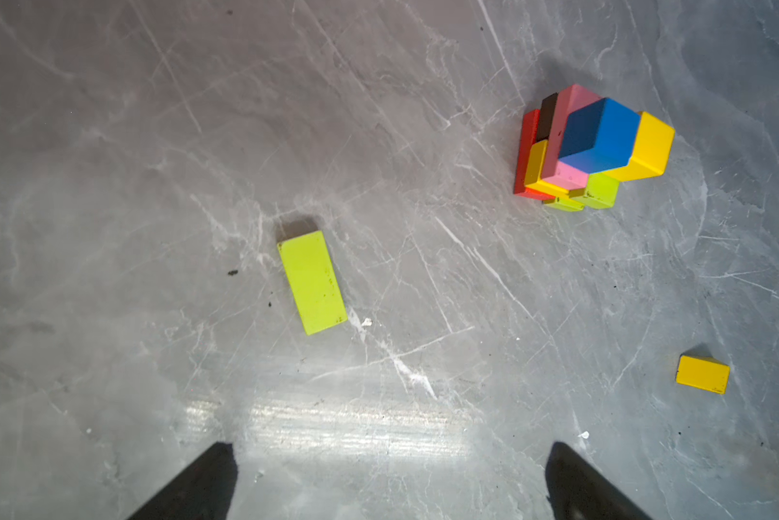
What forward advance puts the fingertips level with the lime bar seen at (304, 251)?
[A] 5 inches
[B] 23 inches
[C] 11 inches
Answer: A
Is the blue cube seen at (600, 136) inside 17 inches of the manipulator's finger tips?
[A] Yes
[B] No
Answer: A
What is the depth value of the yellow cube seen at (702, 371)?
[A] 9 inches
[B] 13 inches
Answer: B
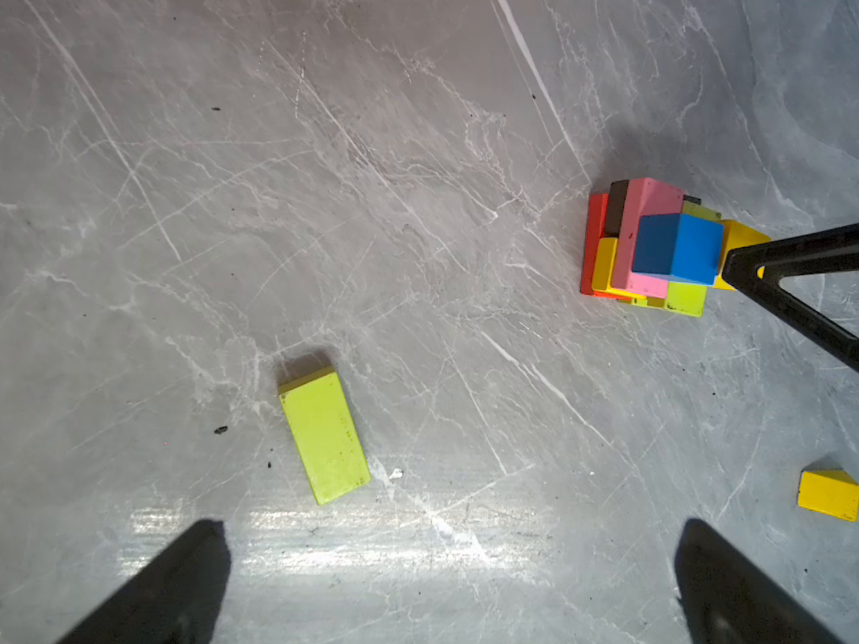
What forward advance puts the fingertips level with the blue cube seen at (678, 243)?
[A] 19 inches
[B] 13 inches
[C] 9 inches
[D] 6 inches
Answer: D
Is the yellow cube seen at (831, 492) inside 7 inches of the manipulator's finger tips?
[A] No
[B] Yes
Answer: A
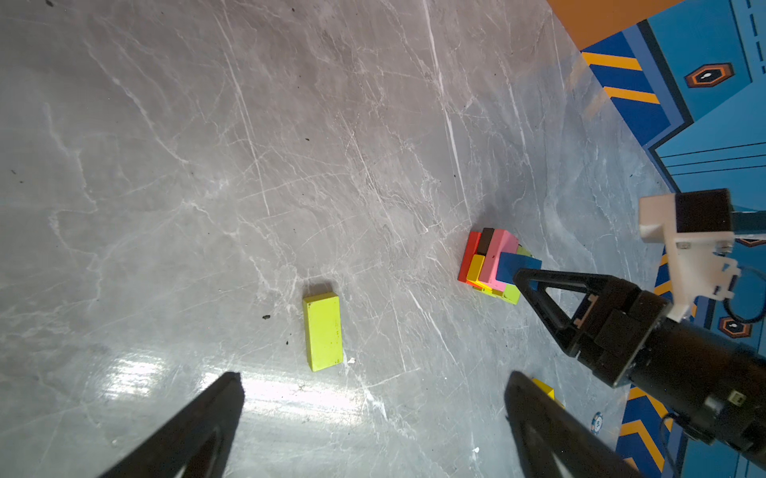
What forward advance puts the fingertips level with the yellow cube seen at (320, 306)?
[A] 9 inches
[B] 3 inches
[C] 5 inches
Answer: C
